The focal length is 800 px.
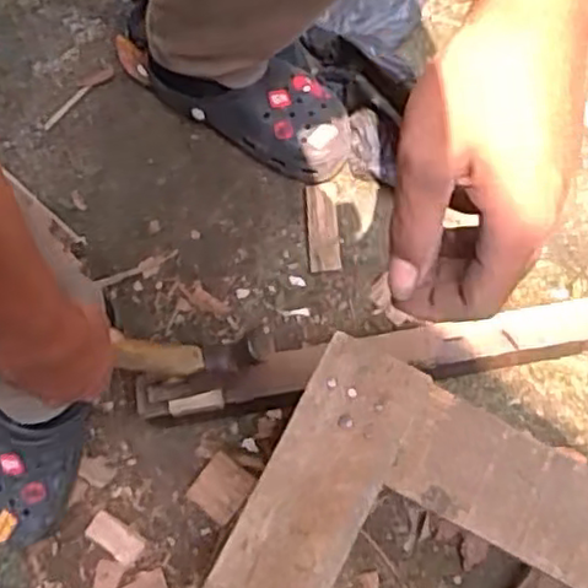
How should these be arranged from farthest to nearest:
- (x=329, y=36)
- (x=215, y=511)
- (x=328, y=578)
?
(x=329, y=36), (x=215, y=511), (x=328, y=578)

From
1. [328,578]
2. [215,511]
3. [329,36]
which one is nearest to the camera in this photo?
[328,578]

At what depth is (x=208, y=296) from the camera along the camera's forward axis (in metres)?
0.877

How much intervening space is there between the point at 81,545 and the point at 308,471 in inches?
19.57

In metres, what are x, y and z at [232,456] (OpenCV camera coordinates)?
(-0.061, 0.164, 0.831)

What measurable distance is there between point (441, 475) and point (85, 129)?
66.5 centimetres

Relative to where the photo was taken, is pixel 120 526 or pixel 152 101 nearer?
pixel 120 526

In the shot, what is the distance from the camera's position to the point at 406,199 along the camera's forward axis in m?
0.307

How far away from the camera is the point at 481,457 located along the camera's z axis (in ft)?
1.389

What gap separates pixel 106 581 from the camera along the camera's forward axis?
81.7 cm

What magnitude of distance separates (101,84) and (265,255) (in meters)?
0.295

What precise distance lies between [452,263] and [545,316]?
1.561ft

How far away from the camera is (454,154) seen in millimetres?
290

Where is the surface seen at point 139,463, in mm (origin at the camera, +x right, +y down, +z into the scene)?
(-157, 173, 845)

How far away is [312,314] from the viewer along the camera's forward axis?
2.831ft

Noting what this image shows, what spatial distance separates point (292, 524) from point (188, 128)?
61.3 cm

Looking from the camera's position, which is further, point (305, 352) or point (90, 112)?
point (90, 112)

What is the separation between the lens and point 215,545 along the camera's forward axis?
0.822 meters

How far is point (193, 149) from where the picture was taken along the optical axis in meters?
0.919

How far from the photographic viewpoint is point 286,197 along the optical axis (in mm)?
894

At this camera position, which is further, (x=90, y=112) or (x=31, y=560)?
(x=90, y=112)

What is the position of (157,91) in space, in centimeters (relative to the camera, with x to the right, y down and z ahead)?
(-15.8, -23.8, 93.9)

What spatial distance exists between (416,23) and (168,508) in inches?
23.76
